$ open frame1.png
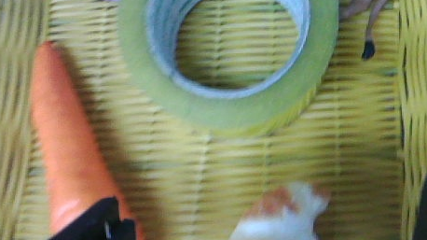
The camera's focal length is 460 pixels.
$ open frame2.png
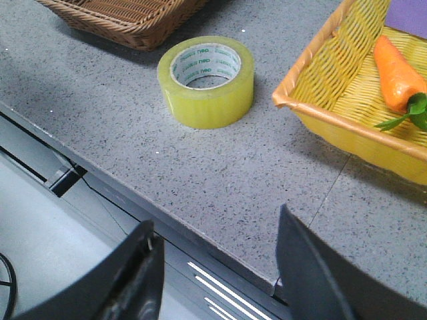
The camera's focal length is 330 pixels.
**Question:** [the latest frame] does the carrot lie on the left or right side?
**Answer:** right

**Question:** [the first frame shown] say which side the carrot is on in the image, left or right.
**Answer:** left

